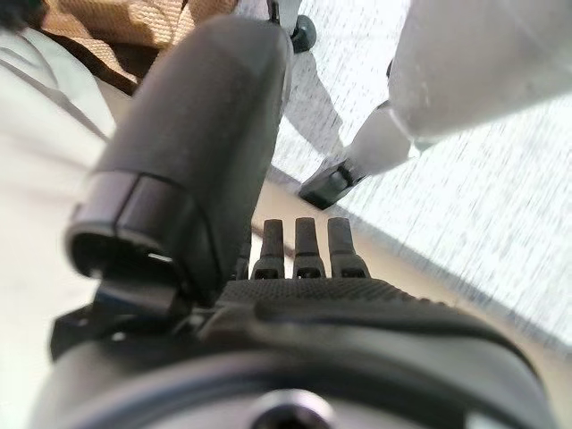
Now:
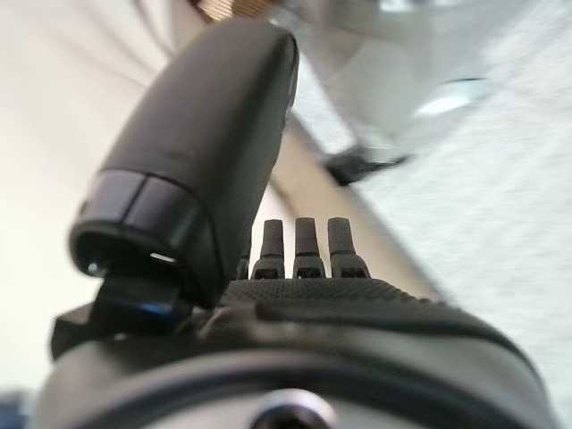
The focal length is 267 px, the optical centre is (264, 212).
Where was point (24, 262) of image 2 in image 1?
out of view
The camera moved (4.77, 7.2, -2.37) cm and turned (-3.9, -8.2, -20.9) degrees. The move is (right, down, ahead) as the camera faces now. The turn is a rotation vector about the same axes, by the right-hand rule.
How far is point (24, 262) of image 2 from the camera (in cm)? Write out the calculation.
Same point in image 1: out of view, so can't triangulate
Depth: about 28.7 cm
